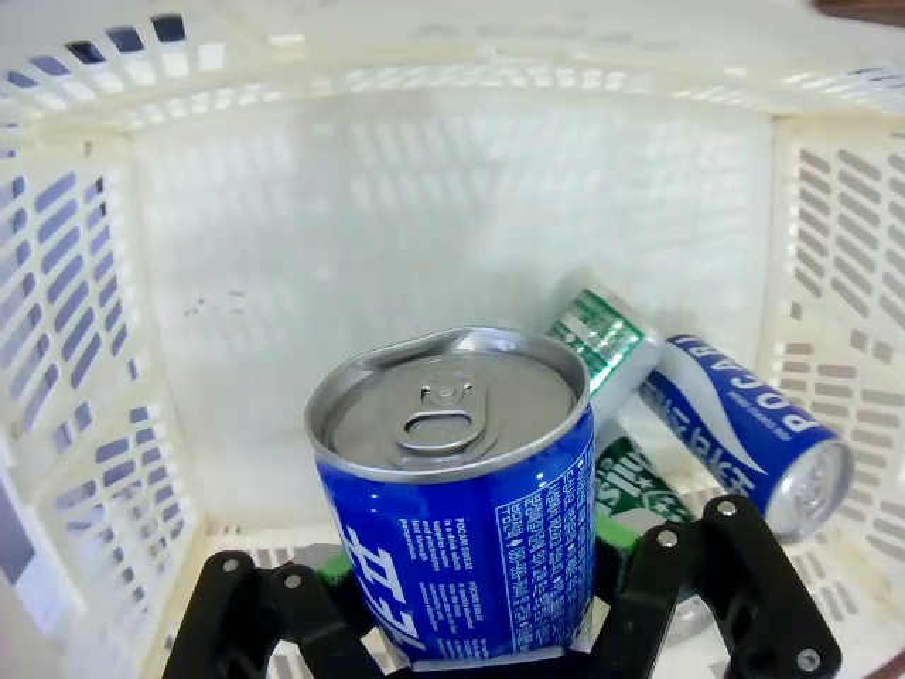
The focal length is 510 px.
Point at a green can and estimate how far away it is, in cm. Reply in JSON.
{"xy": [608, 340], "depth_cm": 22.8}
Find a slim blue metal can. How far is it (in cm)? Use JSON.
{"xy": [460, 531], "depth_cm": 8.2}
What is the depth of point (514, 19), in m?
0.106
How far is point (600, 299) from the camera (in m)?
0.237
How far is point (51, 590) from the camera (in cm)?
12.8
